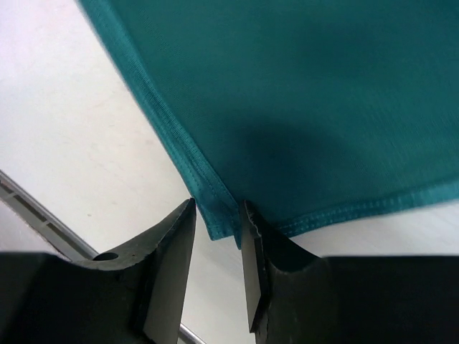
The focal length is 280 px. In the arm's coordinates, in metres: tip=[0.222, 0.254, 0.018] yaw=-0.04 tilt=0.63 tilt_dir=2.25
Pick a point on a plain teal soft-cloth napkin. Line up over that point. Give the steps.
Plain teal soft-cloth napkin: at (308, 109)
Spot straight below the gripper: (222, 203)
Offset right in the picture ~ 0.040 m
Offset up in the picture ~ 0.055 m
Picture right, in the arm's axes = (cos(yaw), sin(yaw)) = (cos(-0.04), sin(-0.04)) = (0.999, -0.040)
Picture up, in the arm's axes = (-sin(yaw), cos(yaw)) = (0.040, 0.999)
Move = offset right * picture right + offset up * picture up = 0.040 * (0.999, -0.040) + 0.055 * (0.040, 0.999) = (0.042, 0.053) m
Target = tip + move = (0.222, 0.254) + (0.042, 0.053) = (0.264, 0.307) m
Distance to move = sqrt(0.042**2 + 0.053**2) = 0.068 m
Lined up already (within 0.02 m)? 0.068 >= 0.02, so no
